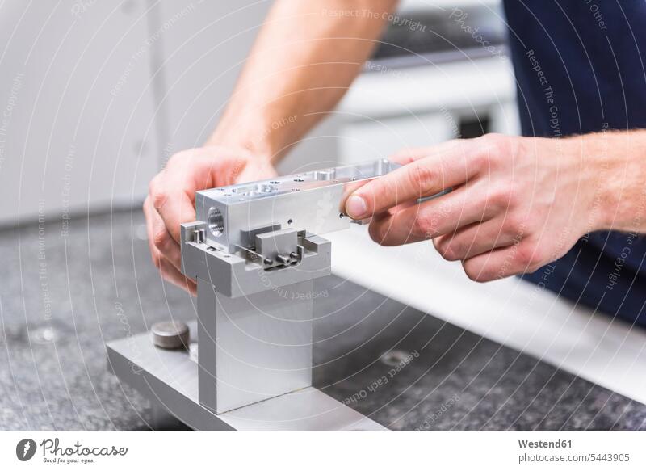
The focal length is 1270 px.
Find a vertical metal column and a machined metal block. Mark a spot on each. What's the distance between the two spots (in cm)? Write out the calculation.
Vertical metal column: at (253, 344), depth ≈ 73.5 cm
Machined metal block: at (283, 203), depth ≈ 69.1 cm
Difference across the image ≈ 8.3 cm
Depth difference = 73.5 − 69.1 = 4.4 cm
Distance = √(difference across the image² + depth difference²) = √(8.3² + 4.4²) = 9.4 cm
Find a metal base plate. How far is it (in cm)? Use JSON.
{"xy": [184, 401], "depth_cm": 76.6}
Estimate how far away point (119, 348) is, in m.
0.83
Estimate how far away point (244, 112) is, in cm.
95.7
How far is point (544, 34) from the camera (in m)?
0.98
